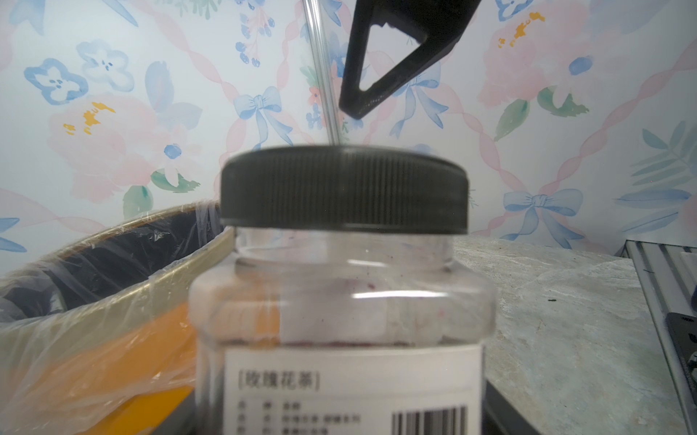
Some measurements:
What distance is the spot at column 598, row 41 from the camera at? Answer in m. Format: JSON
Answer:
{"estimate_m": 0.419}
how far away is the spot at column 567, row 247 from the camera in this shot
Answer in m. Format: JSON
Answer:
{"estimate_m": 0.572}
What's the as-the-crow-flies distance from the spot at column 567, row 247 to the spot at column 190, row 102? Answer in m. Format: JSON
Answer:
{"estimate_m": 0.905}
Which sits further from the lens, the spot at column 190, row 102 or the spot at column 475, row 414? Format: JSON
Answer:
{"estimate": "spot at column 190, row 102"}
Tell me how far it is between the spot at column 123, row 293 and the spot at column 598, row 41. Answer in m. Format: JSON
Answer:
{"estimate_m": 0.727}
how far away is the spot at column 123, row 293 from the camera in this shot
Answer in m. Format: JSON
Answer:
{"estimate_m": 0.169}
